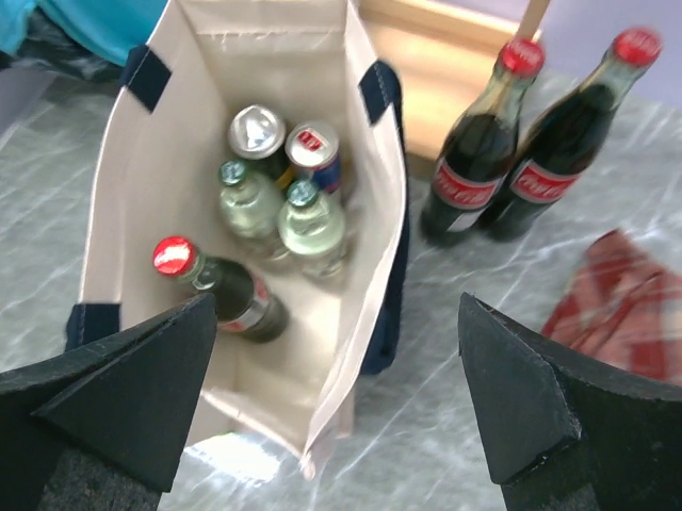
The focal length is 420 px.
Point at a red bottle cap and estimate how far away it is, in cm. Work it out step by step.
Pixel: (522, 55)
Edges: (502, 47), (542, 66)
Apparent size = √((542 − 502)² + (66 − 47)²) = 44 px
True size ≈ 2.7 cm
Depth = focal length × true size / apparent size = 420 × 2.7 / 44 = 25.8 cm
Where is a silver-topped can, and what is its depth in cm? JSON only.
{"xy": [257, 133], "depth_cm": 40.2}
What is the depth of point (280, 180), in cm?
45.9
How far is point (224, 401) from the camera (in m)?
0.227
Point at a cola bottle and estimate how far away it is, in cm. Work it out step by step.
Pixel: (565, 141)
Edges: (546, 112), (596, 155)
Apparent size = √((596 − 546)² + (155 − 112)²) = 66 px
True size ≈ 5.3 cm
Depth = focal length × true size / apparent size = 420 × 5.3 / 66 = 33.7 cm
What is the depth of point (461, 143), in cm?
33.7
